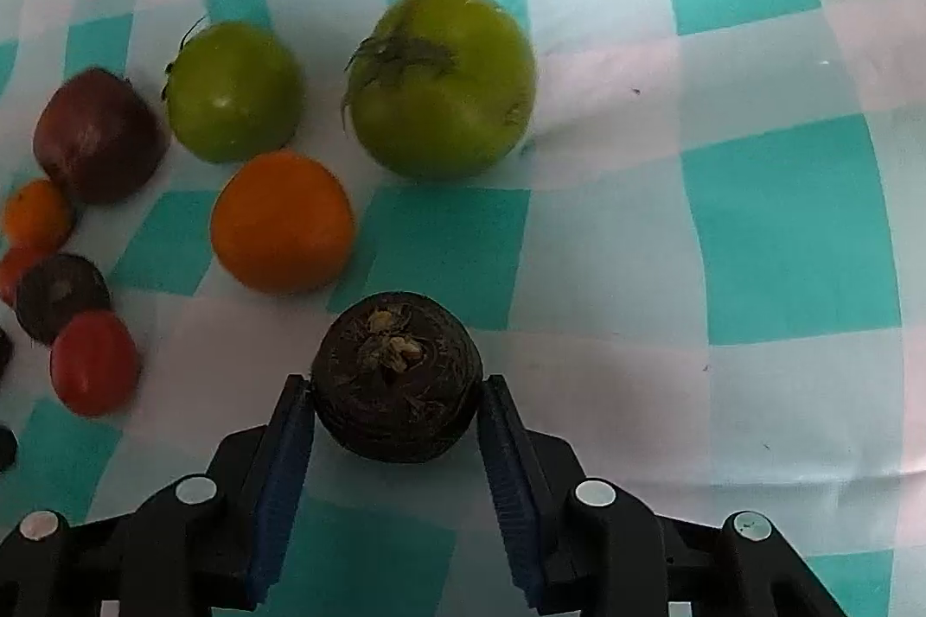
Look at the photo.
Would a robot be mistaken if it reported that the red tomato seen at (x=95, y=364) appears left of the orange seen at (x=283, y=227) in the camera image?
No
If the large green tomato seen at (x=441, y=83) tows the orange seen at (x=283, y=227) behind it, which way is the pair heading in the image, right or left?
Right
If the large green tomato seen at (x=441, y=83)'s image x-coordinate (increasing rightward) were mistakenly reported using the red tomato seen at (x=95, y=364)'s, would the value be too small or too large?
Too small
